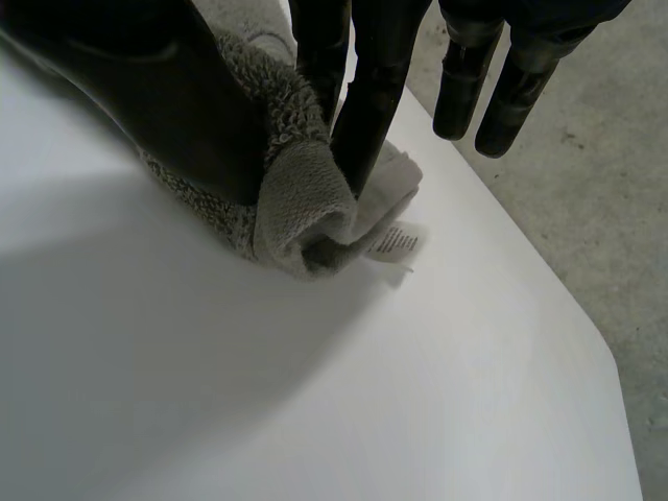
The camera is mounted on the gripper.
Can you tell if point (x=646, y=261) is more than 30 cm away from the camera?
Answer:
Yes
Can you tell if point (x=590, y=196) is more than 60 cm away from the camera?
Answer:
No
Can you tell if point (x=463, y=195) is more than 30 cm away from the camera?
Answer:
Yes
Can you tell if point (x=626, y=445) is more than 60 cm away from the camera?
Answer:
No
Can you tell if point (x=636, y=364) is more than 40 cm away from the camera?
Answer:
Yes
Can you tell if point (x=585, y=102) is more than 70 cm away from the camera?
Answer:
No
